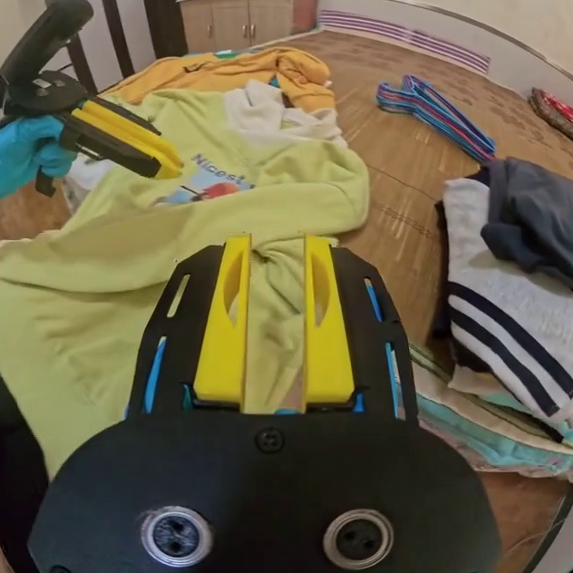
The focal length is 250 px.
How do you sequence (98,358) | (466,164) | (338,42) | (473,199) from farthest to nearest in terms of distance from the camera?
1. (338,42)
2. (466,164)
3. (473,199)
4. (98,358)

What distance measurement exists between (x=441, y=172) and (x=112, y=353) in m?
0.71

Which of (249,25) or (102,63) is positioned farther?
(102,63)

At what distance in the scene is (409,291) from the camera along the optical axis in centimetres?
34.7

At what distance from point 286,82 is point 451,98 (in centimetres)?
82.3

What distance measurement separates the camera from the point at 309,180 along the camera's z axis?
38.1cm

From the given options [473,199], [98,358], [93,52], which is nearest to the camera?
[98,358]

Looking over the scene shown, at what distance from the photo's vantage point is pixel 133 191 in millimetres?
352

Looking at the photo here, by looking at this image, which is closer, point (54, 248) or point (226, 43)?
point (54, 248)

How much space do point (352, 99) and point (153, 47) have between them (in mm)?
3473

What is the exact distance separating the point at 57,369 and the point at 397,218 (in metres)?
0.56

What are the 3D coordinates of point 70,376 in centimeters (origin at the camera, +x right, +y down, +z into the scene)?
(-25.2, 12.1, 23.0)

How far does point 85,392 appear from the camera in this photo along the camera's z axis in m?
0.23

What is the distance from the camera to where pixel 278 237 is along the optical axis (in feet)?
1.06

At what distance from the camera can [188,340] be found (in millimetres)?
73

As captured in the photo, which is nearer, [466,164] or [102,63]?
[466,164]

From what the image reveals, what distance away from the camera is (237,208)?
0.33 metres

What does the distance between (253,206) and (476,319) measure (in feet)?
0.98

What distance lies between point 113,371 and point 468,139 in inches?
35.58

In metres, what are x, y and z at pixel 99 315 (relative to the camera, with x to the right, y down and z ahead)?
(-0.234, 0.046, 0.270)

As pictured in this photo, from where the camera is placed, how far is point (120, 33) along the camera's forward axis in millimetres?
1570

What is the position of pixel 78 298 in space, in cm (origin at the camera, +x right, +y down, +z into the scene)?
(-27.2, 2.8, 26.9)

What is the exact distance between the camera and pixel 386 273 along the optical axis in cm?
35.7
